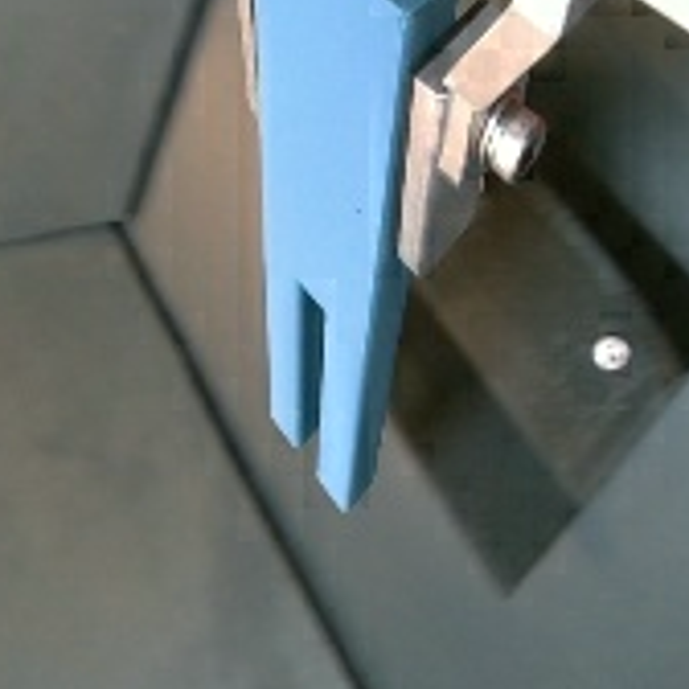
Of the two, the surface at x=30, y=280 and the surface at x=264, y=572, which one is farther back? the surface at x=30, y=280
How much more distant from the viewpoint is the surface at x=203, y=682 than the surface at x=555, y=654, in cm? 7.1 centimeters
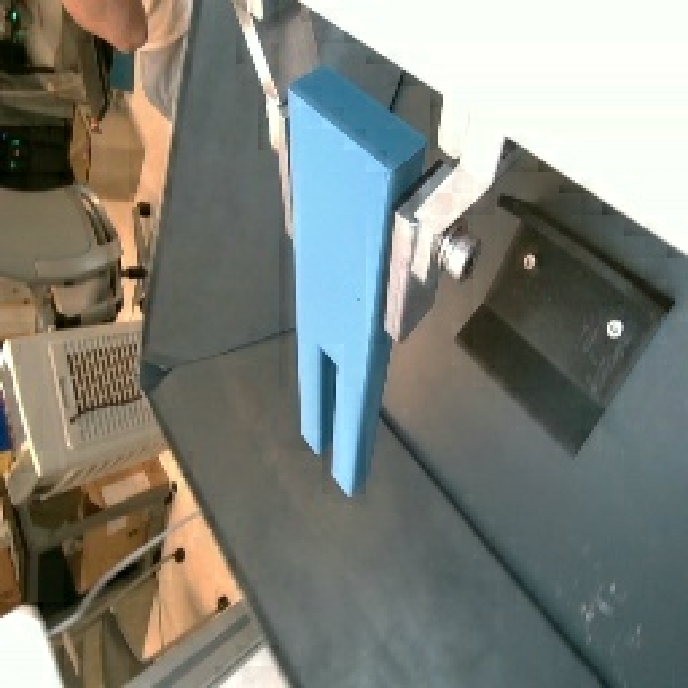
Of the two, the surface at x=509, y=474 and the surface at x=622, y=404, which one is farther back? the surface at x=509, y=474
How much more distant from the viewpoint is the surface at x=25, y=151 than the surface at x=439, y=541, in cm? 232.3 centimeters
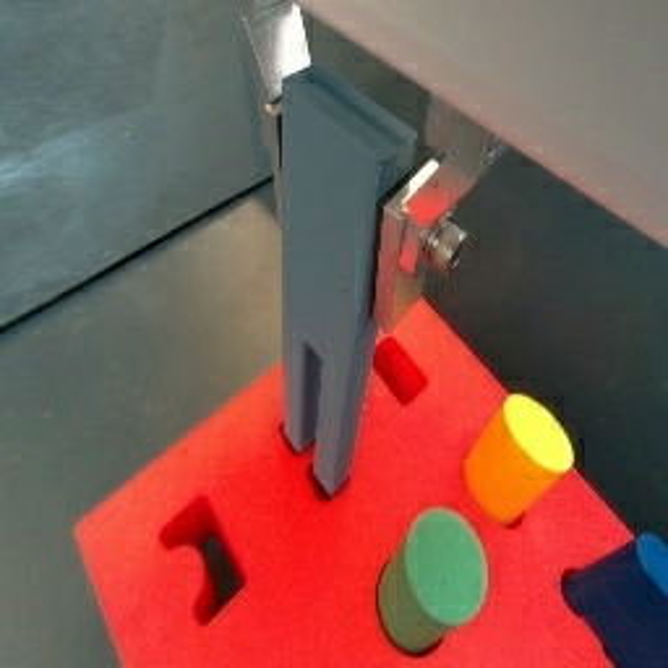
Of the two, the surface at x=139, y=567 and the surface at x=223, y=230, which one is farther back? the surface at x=223, y=230
How much more distant from the viewpoint is the surface at x=50, y=489 than the surface at x=596, y=131, in cm? 18.7 centimeters
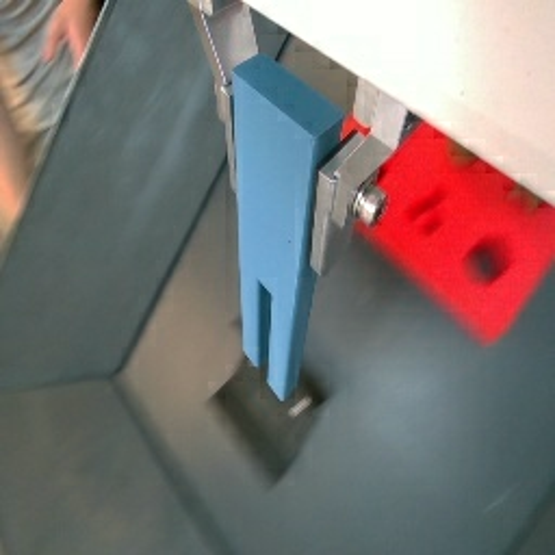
Of the two, the surface at x=178, y=241 and the surface at x=354, y=347, which one is farther back? the surface at x=178, y=241
